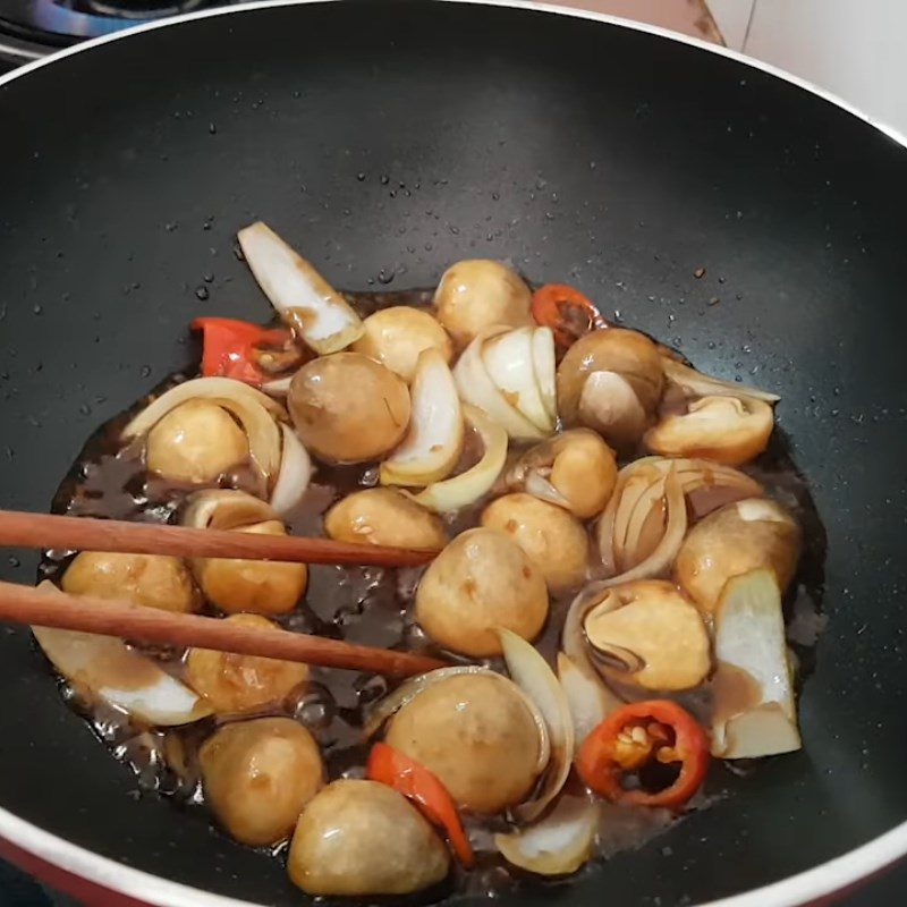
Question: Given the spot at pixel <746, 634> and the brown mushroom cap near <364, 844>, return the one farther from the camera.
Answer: spot at pixel <746, 634>

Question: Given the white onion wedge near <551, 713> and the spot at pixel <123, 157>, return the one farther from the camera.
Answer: spot at pixel <123, 157>

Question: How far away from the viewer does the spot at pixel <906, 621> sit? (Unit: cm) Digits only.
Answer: 36.2

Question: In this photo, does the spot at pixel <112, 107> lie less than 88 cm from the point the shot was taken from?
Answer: yes

